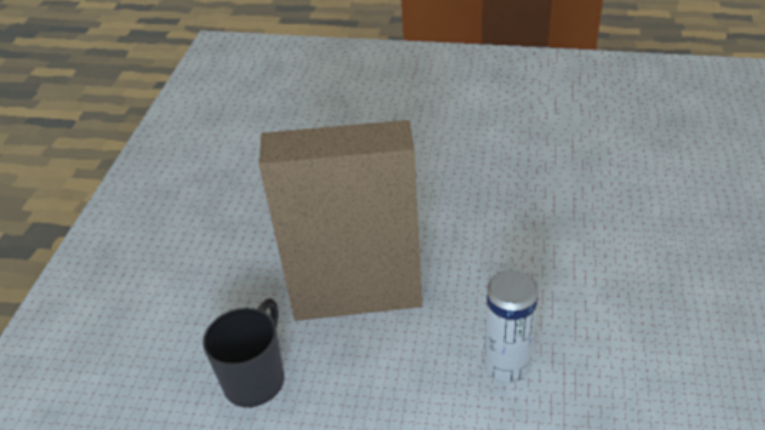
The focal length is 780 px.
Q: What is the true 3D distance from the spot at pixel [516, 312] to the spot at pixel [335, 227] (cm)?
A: 21 centimetres
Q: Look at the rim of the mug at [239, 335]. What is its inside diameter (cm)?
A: 7 centimetres
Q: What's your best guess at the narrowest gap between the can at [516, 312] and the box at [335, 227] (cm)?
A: 10 centimetres
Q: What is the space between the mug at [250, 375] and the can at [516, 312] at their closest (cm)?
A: 22 centimetres
